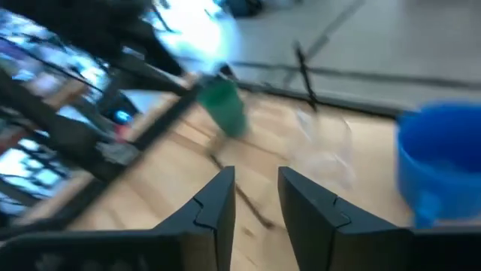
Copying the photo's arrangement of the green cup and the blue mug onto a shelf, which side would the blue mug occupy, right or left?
Right.
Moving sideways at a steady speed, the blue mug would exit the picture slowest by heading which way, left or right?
Left.
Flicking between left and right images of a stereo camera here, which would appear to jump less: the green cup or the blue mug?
The green cup.
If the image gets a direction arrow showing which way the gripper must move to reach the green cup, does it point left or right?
Left.
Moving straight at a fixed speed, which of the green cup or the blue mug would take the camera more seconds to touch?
The green cup.
